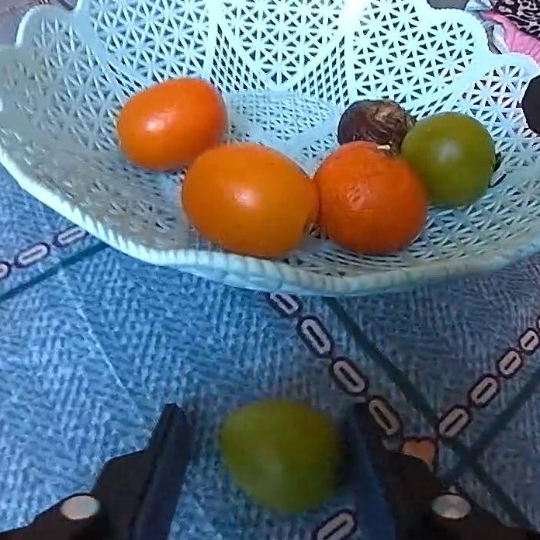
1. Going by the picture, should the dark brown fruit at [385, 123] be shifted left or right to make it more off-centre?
right
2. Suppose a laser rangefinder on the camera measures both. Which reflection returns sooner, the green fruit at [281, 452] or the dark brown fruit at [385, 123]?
the green fruit
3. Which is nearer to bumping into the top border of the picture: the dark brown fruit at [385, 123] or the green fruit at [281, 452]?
the dark brown fruit
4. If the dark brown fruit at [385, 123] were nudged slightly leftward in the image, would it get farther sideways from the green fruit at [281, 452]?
no
